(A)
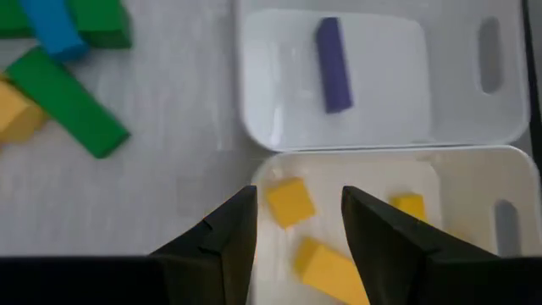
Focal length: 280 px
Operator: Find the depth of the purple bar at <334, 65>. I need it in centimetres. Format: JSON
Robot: {"value_cm": 23.4}
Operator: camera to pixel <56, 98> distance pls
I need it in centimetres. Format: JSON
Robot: {"value_cm": 20.4}
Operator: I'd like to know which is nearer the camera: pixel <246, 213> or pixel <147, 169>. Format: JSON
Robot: {"value": "pixel <246, 213>"}
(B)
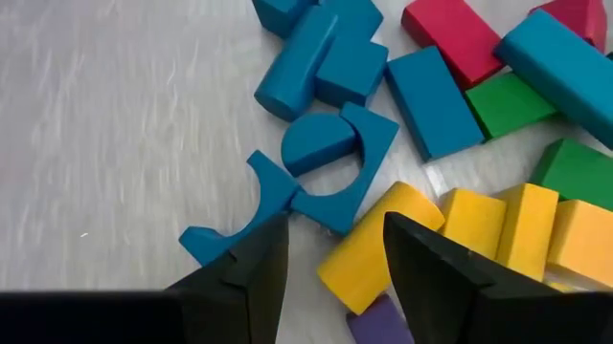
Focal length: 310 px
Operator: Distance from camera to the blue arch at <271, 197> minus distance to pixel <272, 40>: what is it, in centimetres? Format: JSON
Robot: {"value_cm": -5.5}
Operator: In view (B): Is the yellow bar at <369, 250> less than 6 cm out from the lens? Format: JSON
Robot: {"value": false}
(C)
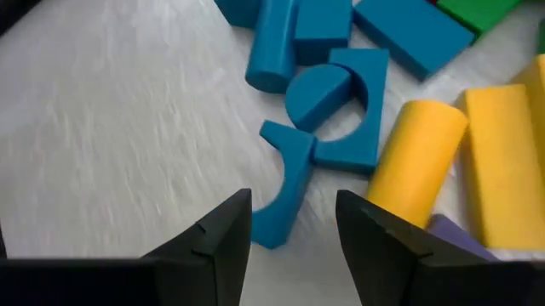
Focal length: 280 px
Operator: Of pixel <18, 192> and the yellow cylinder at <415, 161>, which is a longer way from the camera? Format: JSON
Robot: {"value": "pixel <18, 192>"}
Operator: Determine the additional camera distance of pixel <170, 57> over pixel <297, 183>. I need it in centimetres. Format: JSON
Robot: {"value_cm": 8.3}
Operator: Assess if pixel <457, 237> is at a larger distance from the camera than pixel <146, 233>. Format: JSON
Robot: {"value": false}
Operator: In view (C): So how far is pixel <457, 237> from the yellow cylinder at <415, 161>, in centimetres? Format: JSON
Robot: {"value_cm": 3.5}
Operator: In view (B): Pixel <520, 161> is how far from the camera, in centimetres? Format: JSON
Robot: {"value_cm": 16.5}
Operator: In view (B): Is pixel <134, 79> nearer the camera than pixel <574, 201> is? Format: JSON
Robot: {"value": false}
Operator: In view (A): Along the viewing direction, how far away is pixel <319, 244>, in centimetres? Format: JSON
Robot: {"value_cm": 21.4}
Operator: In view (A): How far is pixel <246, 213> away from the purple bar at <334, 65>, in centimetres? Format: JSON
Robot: {"value_cm": 18.8}
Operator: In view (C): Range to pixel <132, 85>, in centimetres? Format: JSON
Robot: {"value_cm": 22.3}
